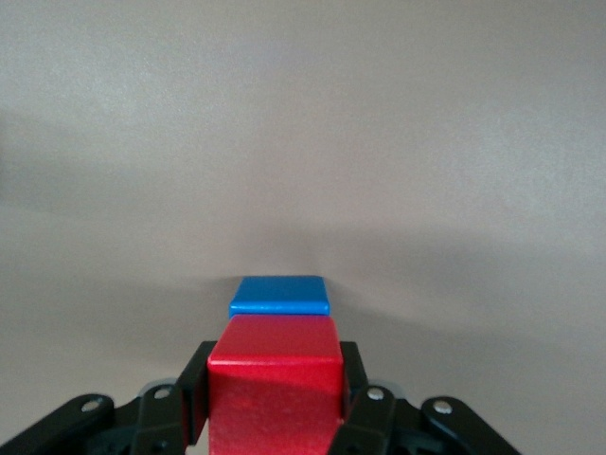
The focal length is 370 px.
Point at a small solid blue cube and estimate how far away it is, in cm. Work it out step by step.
Location: (281, 295)
Edges: (233, 297), (327, 294)
Span in pixels = √((327 - 233)² + (297 - 294)²) = 94 px
Physical span ≈ 4.7 cm
Distance from the camera = focal length × physical span / span in pixels = 370 × 4.7 / 94 = 18.5 cm
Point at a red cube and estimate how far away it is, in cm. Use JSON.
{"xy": [276, 392], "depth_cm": 13.2}
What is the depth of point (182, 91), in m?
0.203
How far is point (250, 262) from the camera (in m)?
0.218
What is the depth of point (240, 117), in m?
0.206
